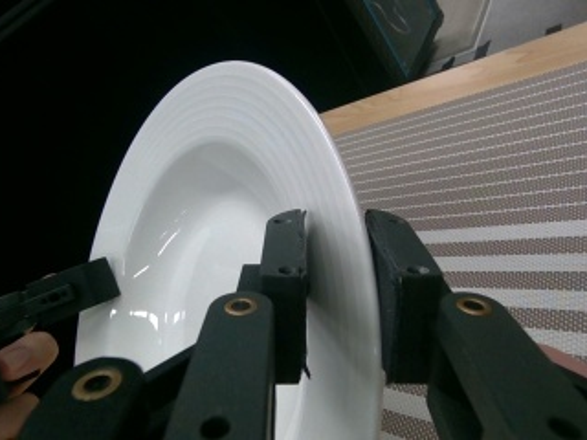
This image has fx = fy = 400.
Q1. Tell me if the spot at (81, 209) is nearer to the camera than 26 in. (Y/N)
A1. N

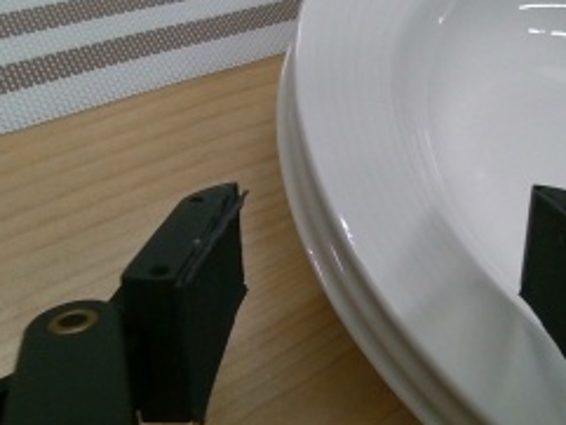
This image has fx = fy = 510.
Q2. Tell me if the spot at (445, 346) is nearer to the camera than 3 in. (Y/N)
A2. N

